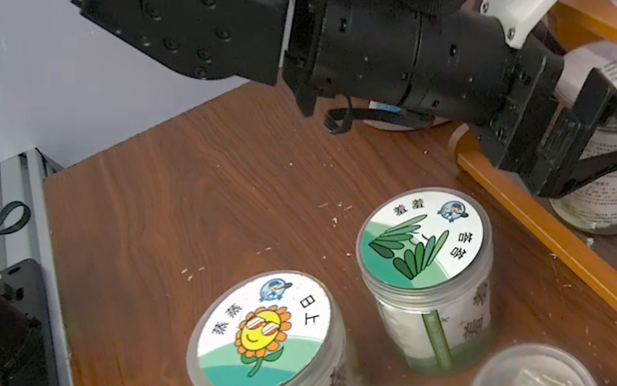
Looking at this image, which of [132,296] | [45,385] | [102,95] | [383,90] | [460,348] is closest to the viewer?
[383,90]

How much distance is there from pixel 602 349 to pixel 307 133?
1.249 ft

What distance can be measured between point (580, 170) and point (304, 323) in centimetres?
18.8

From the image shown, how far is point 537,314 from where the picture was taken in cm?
33.7

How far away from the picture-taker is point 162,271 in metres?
0.492

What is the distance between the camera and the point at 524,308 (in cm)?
34.4

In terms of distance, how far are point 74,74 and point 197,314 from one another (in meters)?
0.367

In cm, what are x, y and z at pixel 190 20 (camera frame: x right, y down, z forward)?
(-4.8, -6.9, 25.5)

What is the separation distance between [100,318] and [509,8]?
15.58 inches

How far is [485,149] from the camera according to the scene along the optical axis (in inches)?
11.76

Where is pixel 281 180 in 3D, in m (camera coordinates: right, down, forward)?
(-0.022, -0.009, 0.542)

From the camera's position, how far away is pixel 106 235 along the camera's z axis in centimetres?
55.4

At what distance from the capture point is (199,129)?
65.5 centimetres

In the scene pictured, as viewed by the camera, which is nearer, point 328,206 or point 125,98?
point 328,206

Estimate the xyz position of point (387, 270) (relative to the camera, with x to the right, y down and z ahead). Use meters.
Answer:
(0.049, 0.043, 0.297)

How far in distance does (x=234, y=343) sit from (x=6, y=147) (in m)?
0.520

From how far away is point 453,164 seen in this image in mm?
478

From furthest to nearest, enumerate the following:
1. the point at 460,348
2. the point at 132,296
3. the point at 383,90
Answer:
the point at 132,296 → the point at 460,348 → the point at 383,90

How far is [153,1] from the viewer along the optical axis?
0.252 meters

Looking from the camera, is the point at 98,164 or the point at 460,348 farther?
the point at 98,164

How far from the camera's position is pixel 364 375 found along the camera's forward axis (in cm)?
34.1

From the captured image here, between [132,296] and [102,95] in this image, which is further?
[102,95]

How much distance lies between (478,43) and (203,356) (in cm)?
22.3
